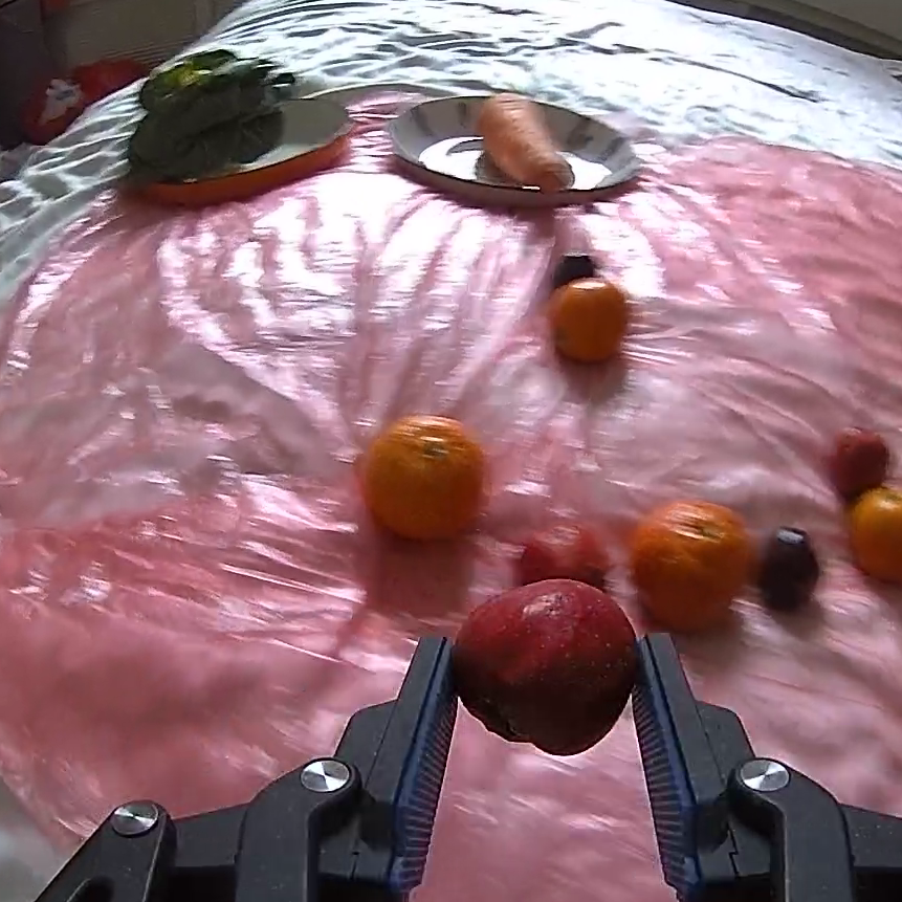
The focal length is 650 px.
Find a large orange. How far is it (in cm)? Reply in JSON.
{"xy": [421, 469], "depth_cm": 21.9}
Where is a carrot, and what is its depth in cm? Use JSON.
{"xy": [521, 148], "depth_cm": 37.4}
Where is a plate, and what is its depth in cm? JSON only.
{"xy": [316, 129], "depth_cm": 40.5}
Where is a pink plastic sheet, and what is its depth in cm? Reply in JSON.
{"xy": [154, 588], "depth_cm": 18.7}
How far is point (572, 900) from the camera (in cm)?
14.5
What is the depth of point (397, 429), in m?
0.23
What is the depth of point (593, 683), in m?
0.11
